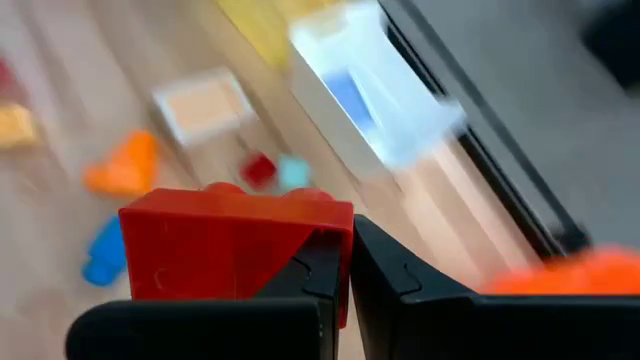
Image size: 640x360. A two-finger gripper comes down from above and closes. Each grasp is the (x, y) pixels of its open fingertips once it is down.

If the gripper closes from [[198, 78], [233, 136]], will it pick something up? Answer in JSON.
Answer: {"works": true}

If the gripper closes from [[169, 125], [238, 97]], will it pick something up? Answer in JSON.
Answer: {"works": false, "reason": "finger_hits_object"}

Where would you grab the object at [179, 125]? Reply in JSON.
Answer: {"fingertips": [[181, 83], [219, 142]]}

